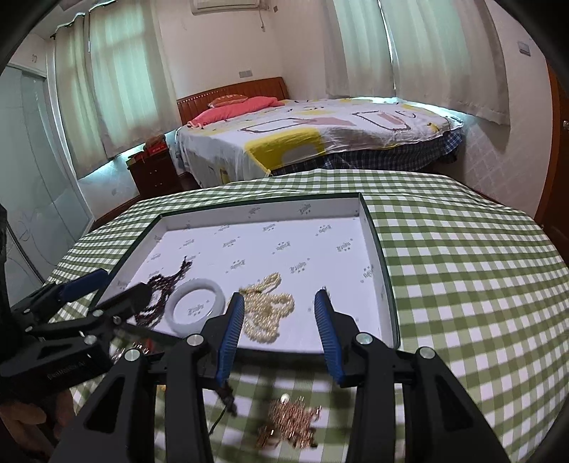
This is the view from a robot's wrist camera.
[request] Estimate the camera's range to the checked worktop @ (462, 270). Give it in cm.
[reply] 17.8 cm
[request] What distance separates point (444, 319) from the camera? Give it in cm.
[reply] 14.7 cm
[request] Between point (261, 321) and point (197, 259), which is nearer the lens?
[reply] Point (261, 321)
[request] What's the distance from my viewpoint to point (183, 148)? Give it in cm.
[reply] 160.8 cm
[request] Can you estimate how far point (183, 148) is from the checked worktop @ (462, 270)? Give it in cm.
[reply] 194.7 cm
[request] What's the distance from my viewpoint to point (338, 188)? Give it in cm.
[reply] 41.0 cm
